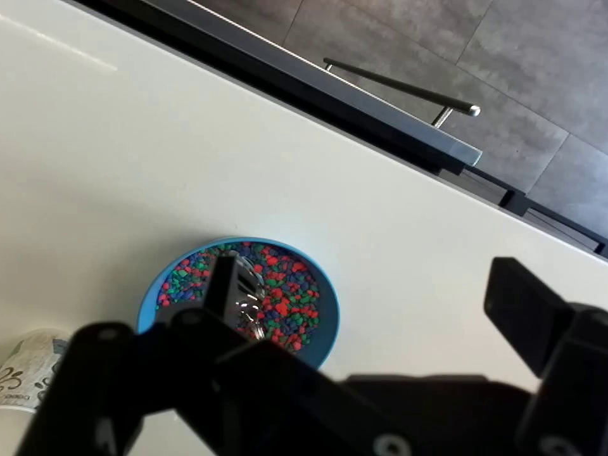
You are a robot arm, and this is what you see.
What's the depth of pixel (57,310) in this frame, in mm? 421 millimetres
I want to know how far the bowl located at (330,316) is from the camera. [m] 0.419 metres
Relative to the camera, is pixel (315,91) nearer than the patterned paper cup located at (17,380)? no
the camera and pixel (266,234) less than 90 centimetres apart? yes
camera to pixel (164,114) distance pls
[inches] 14.6 inches
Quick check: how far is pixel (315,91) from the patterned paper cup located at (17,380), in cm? 35.2 centimetres
